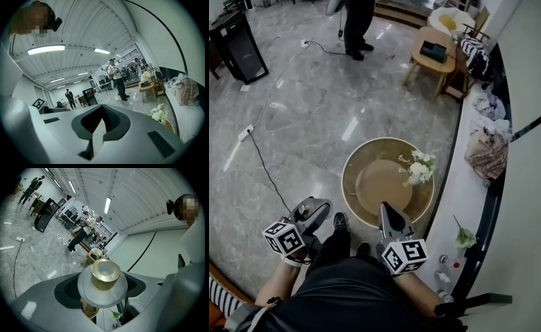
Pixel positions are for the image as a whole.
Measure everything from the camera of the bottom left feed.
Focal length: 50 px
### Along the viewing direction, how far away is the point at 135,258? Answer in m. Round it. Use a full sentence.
The photo places the point at 135,258 at a depth of 1.1 m.

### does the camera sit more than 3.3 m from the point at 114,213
No

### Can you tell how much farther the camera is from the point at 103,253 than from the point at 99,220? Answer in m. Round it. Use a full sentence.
The point at 103,253 sits deeper in the scene than the point at 99,220, by 0.7 m.

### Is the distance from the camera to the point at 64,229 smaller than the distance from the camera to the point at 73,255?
No

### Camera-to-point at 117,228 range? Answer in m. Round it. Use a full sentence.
In this image, the depth of the point at 117,228 is roughly 3.6 m.

